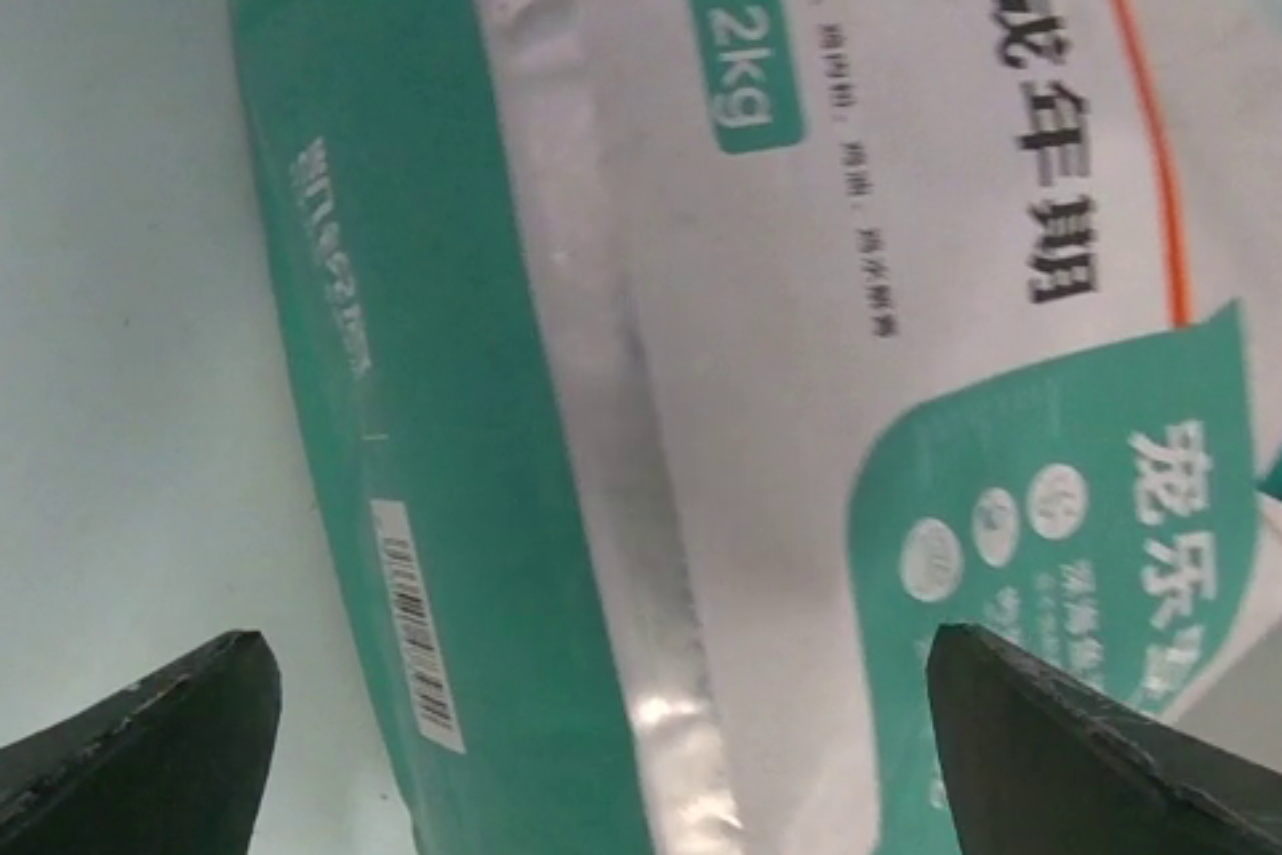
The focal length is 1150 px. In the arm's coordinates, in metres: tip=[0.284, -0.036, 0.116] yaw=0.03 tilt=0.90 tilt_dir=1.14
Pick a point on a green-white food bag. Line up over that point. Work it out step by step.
Green-white food bag: pixel (856, 203)
Going straight down, the gripper lands at: (565, 644)
Offset right in the picture ≈ 0.039 m
Offset up in the picture ≈ 0.060 m
Picture right, in the arm's axes = (cos(yaw), sin(yaw)) = (cos(0.03), sin(0.03)) = (1.000, 0.030)
Picture up, in the arm's axes = (-sin(yaw), cos(yaw)) = (-0.030, 1.000)
Move = offset right × picture right + offset up × picture up = 0.039 × (1.000, 0.030) + 0.060 × (-0.030, 1.000) = (0.037, 0.061) m
Target = tip + move = (0.284, -0.036) + (0.037, 0.061) = (0.321, 0.025) m
Distance to move = √(0.037² + 0.061²) = 0.071 m
Lined up before the move (within 0.02 m)? 0.071 ≥ 0.02, so no
